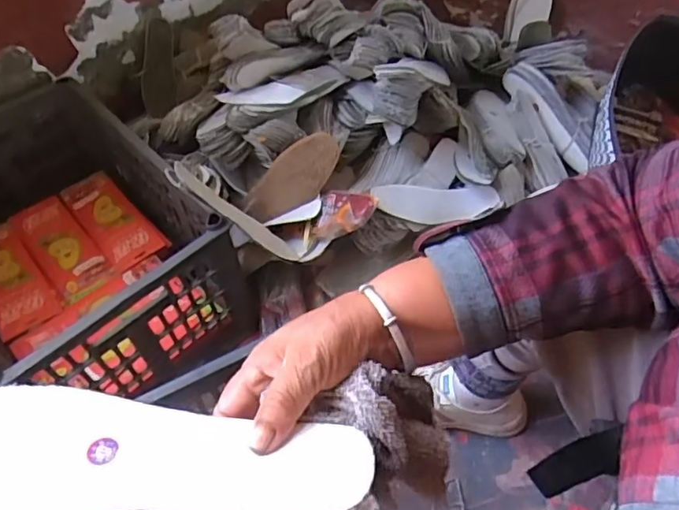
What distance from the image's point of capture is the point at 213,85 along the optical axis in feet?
3.387

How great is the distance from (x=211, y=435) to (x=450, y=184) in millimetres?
635

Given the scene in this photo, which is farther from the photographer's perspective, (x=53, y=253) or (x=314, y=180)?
(x=53, y=253)

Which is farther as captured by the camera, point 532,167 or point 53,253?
point 53,253

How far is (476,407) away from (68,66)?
96.4 cm

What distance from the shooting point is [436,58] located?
930 mm

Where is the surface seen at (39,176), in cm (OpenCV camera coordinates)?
(-57.3, -15.4, 106.4)

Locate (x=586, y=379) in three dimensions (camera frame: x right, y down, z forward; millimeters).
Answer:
(205, 102, 459)

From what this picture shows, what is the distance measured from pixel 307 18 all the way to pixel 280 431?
0.795 m

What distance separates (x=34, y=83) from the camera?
1.008 meters

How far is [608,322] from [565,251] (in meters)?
0.068

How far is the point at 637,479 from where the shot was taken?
0.884 feet

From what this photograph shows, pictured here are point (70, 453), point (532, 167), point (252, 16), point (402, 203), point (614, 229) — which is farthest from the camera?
point (252, 16)

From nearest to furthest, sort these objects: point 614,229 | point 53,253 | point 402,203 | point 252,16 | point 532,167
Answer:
point 614,229
point 402,203
point 532,167
point 53,253
point 252,16

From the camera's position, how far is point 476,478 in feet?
2.591

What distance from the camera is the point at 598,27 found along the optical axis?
120.7cm

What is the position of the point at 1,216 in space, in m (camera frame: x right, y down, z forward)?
(-0.625, -0.075, 1.034)

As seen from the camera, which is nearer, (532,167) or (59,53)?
(532,167)

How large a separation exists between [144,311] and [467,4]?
1.141 meters

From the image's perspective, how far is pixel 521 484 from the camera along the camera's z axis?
30.60 inches

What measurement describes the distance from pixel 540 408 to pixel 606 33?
0.893m

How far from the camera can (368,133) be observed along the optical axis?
0.914m

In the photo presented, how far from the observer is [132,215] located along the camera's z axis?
1.020 metres
